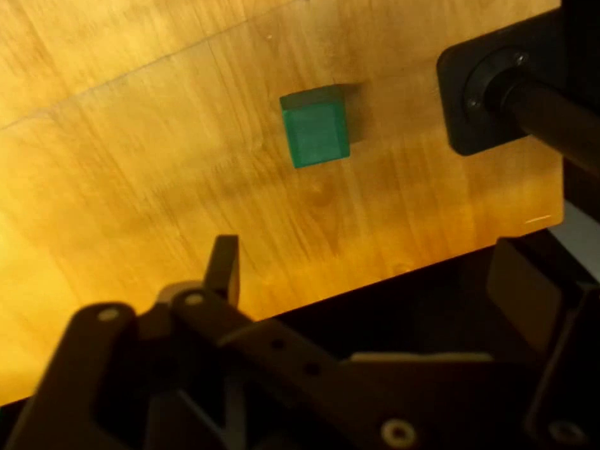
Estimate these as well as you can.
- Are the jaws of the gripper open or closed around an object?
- The jaws are open, with nothing held between them.
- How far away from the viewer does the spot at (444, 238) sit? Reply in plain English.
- The camera is separated from the spot at (444, 238) by 15.6 inches.
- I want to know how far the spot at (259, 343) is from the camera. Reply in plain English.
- The spot at (259, 343) appears at a camera distance of 3.5 inches.
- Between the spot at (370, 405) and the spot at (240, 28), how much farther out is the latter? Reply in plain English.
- The difference in camera distance, the spot at (240, 28) minus the spot at (370, 405), is 9.0 inches.
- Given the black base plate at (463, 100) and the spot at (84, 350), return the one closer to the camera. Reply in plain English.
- Looking at the black base plate at (463, 100) and the spot at (84, 350), the camera sits closer to the spot at (84, 350).
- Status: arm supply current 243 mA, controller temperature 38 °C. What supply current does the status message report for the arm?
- The reported arm supply current is 243 mA.
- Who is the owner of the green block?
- The photo cannot show that.
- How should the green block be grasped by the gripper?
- By two opposite sides, gently.
